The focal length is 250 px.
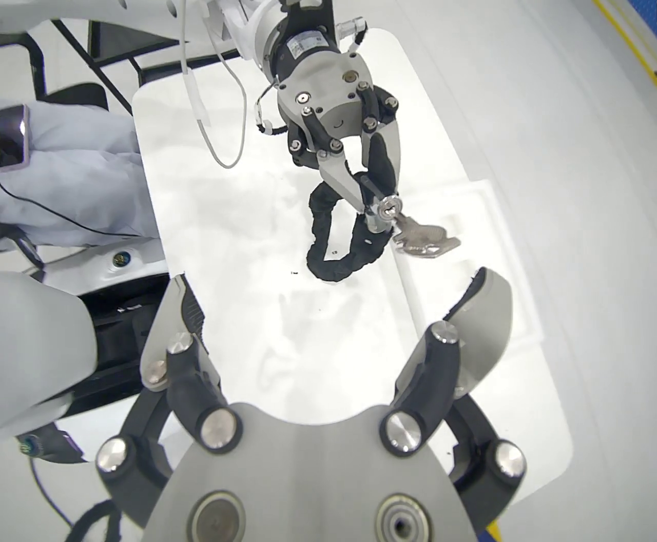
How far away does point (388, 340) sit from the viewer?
43.0cm

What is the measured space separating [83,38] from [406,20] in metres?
1.898

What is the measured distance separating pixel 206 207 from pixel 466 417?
48.2cm

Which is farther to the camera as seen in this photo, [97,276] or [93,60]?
[93,60]

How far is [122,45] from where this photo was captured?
2.483 feet

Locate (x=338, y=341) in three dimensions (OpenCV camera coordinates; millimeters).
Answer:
(28, 145, 425)

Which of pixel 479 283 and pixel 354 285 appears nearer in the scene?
pixel 479 283

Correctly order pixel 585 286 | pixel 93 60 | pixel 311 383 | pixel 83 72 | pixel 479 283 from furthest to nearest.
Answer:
pixel 83 72
pixel 585 286
pixel 93 60
pixel 311 383
pixel 479 283

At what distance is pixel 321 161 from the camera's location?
183mm

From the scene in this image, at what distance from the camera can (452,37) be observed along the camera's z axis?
1.345 meters

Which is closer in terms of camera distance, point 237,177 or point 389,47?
point 237,177

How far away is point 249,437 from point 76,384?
49.1 centimetres

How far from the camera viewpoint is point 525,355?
0.434 metres

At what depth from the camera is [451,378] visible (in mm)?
68

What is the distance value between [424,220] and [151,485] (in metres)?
0.461

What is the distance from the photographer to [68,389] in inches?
13.18

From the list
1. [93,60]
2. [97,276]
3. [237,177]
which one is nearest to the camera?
[237,177]

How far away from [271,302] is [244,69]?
1.613ft

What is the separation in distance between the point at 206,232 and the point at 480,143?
1.405m

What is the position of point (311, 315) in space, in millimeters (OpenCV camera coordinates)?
(-20, 101, 430)

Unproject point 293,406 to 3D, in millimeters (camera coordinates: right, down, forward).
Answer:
(-48, 248, 401)

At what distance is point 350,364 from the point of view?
1.374 ft

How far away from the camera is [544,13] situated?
144.0 centimetres
